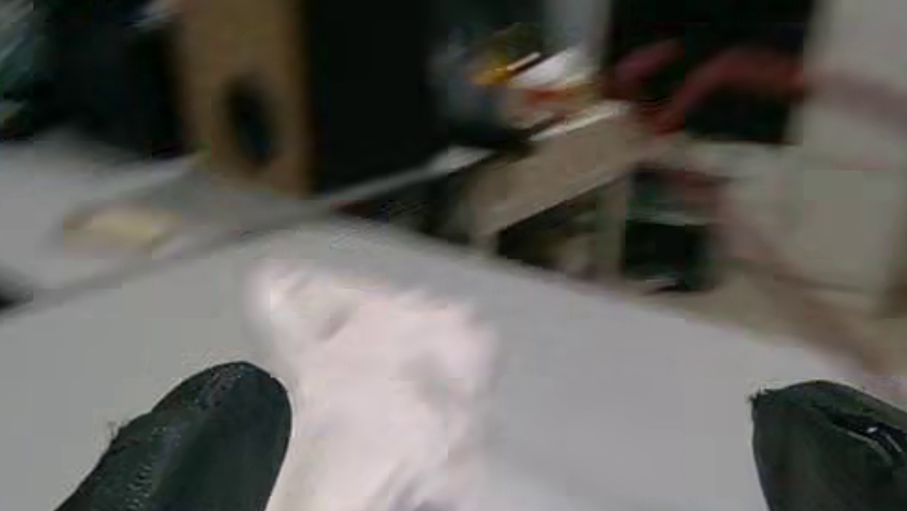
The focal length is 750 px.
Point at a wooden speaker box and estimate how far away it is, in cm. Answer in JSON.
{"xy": [306, 37], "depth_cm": 80.8}
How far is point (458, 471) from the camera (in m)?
0.419
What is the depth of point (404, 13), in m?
0.890
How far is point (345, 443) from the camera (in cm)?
41.5
